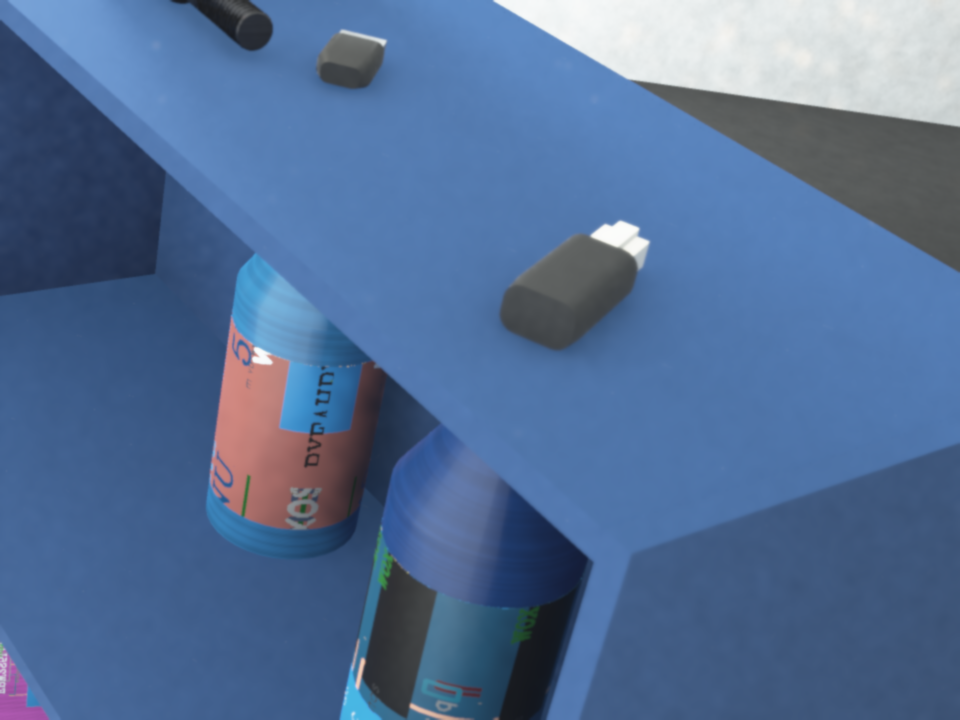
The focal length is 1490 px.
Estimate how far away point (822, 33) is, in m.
3.91
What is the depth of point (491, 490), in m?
0.43
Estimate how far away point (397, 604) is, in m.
0.45
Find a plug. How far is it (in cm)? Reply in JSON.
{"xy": [574, 286], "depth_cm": 31.7}
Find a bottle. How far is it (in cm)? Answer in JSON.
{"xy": [290, 424], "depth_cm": 55.9}
